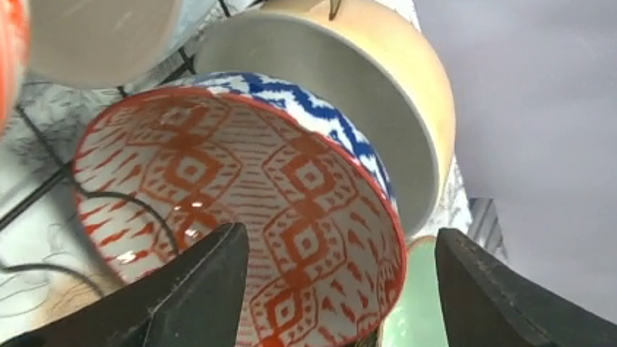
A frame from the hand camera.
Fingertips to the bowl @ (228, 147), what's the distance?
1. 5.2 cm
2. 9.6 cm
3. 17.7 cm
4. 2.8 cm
2
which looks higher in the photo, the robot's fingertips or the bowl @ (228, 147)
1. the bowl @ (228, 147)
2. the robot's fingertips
1
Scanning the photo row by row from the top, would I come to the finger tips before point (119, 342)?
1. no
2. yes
2
